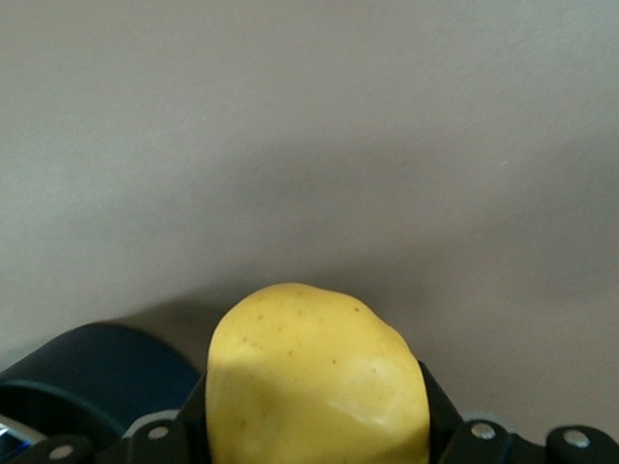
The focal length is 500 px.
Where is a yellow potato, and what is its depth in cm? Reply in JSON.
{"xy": [317, 414], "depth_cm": 11.4}
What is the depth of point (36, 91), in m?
0.319
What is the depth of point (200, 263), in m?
0.328
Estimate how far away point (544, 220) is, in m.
0.291
